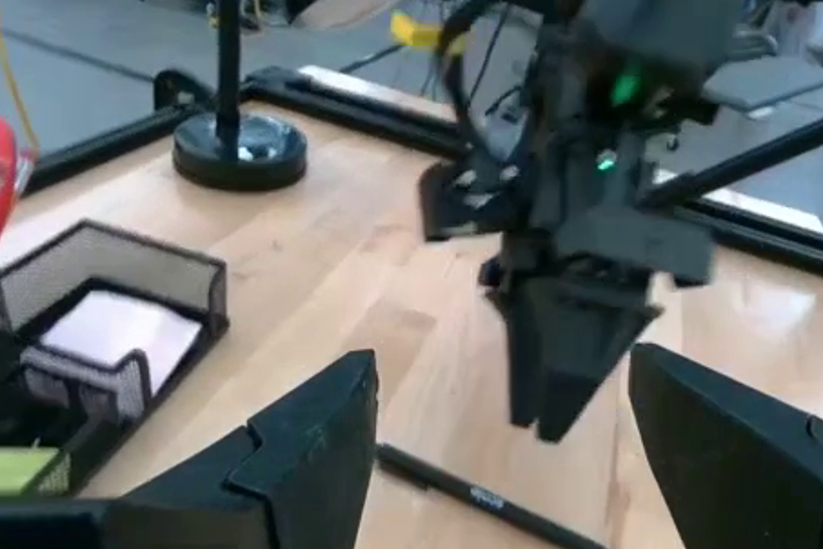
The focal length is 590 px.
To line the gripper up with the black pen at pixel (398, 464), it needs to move 0.037m to the left.
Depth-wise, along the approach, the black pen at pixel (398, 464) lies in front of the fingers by 0.172m.
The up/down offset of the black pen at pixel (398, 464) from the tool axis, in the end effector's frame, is 0.161m down.
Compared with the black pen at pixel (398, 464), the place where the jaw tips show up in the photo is higher.
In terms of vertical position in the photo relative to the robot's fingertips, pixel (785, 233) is further up.
